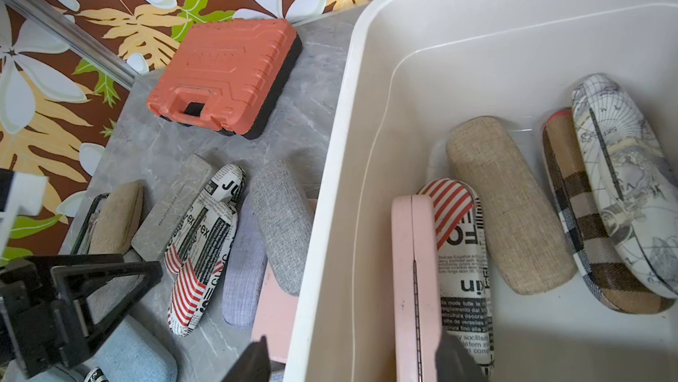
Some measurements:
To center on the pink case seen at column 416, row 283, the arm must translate right.
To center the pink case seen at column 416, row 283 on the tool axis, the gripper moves 1.9 inches right and 2.6 inches down.
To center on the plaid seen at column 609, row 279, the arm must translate right.
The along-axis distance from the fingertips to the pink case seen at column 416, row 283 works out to 3.9 inches.
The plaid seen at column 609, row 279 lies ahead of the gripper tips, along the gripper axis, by 4.2 inches.
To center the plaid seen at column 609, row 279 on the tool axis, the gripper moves 7.1 inches right and 2.7 inches down.
